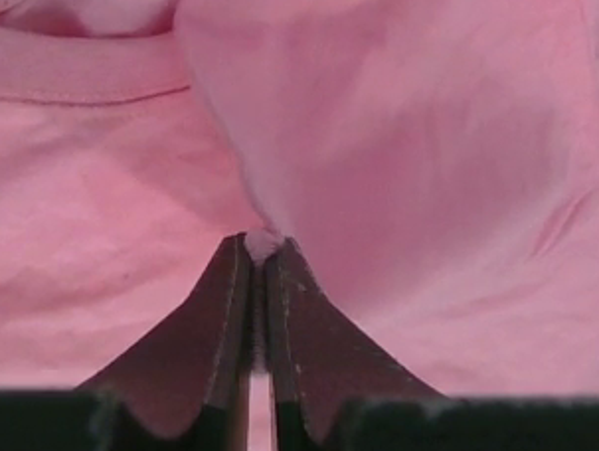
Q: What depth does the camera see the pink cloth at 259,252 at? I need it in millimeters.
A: 131 millimeters
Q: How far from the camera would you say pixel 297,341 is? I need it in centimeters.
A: 9.2 centimeters
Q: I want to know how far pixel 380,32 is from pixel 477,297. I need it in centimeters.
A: 14.7 centimeters
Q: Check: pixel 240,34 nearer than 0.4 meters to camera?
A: Yes
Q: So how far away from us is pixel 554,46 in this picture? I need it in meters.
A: 0.248 meters
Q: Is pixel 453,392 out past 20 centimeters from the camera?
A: Yes
